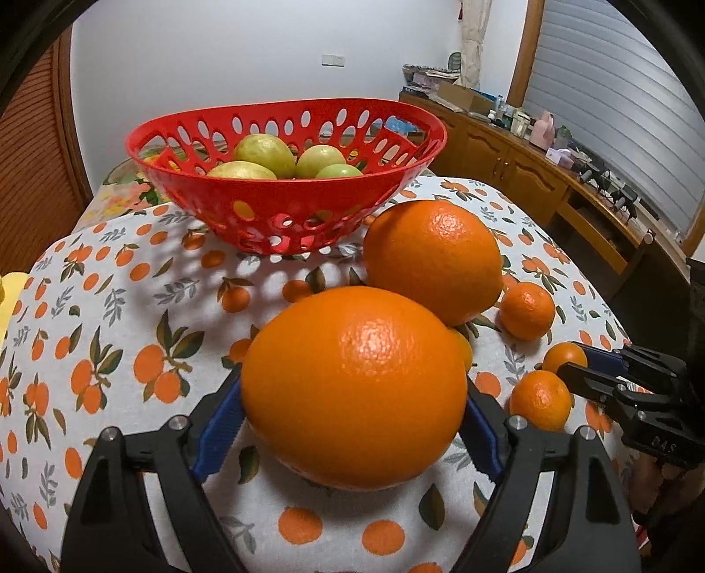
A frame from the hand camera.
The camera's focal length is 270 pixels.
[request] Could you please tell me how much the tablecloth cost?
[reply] I'm sorry, but the photo can't tell me what the tablecloth cost.
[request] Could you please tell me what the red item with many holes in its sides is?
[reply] A plastic basket
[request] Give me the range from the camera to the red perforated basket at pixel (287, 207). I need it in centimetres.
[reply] 12.3
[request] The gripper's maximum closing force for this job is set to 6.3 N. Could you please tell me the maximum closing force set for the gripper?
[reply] The gripper's maximum closing force is set to 6.3 N.
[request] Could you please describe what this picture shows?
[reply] A gripper holds a large orange fruit above a table with a patterned cloth, where more orange fruits and a red basket of greenish fruits sit, with a wooden cabinet in the background.
